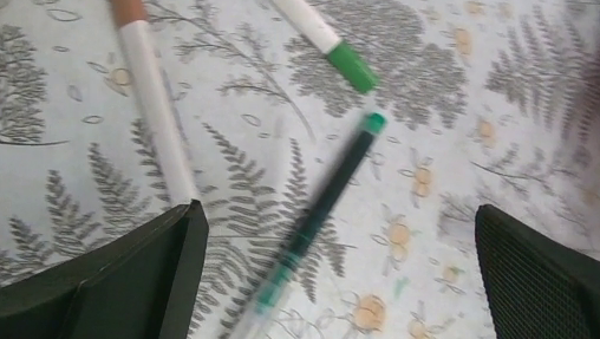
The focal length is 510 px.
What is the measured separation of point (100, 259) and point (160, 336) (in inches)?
0.95

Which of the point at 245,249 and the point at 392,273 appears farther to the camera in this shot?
the point at 392,273

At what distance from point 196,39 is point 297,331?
0.463 ft

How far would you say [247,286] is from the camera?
23.1cm

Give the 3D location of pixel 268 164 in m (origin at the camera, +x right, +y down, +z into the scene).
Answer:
(-0.014, -0.002, 0.241)

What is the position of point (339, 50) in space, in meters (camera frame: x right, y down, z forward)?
(0.020, -0.060, 0.254)

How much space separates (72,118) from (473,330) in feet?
0.764

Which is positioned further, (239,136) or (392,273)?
(392,273)

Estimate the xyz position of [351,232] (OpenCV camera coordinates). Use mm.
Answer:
(26, 31, 257)

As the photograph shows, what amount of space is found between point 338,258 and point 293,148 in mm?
59

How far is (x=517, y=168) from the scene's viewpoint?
1.041ft

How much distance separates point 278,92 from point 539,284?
0.172m

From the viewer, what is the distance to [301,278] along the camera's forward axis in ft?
0.797

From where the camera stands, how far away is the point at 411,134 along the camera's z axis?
0.922ft

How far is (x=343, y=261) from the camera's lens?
25.3cm

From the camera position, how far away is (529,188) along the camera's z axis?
32.0 centimetres

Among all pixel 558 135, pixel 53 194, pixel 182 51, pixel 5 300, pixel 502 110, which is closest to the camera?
pixel 5 300

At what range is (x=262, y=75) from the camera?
0.244 meters

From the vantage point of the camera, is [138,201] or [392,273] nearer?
[138,201]

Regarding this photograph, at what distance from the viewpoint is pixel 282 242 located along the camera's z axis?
9.44 inches

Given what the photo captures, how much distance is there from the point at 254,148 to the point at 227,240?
44 mm

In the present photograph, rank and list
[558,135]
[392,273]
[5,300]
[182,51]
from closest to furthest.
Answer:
[5,300], [182,51], [392,273], [558,135]

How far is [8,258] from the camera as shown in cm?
19.3
